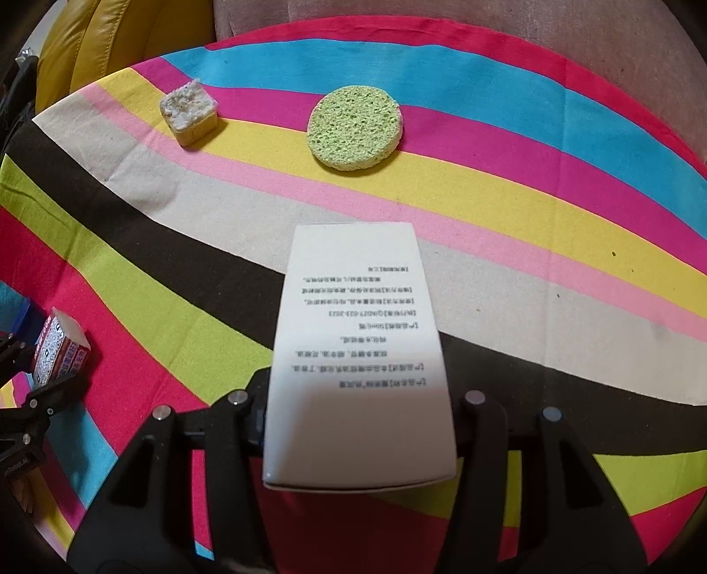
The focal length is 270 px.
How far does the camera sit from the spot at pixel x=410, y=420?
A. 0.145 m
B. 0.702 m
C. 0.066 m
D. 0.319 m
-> C
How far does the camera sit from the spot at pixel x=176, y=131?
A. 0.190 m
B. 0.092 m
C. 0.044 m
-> A
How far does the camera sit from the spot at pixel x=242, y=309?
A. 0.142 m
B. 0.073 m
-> A
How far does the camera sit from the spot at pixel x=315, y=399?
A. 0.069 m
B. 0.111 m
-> A
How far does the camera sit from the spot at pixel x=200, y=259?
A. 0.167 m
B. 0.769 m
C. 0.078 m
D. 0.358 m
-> A
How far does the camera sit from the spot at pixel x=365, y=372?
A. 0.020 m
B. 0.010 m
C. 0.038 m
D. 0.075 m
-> D
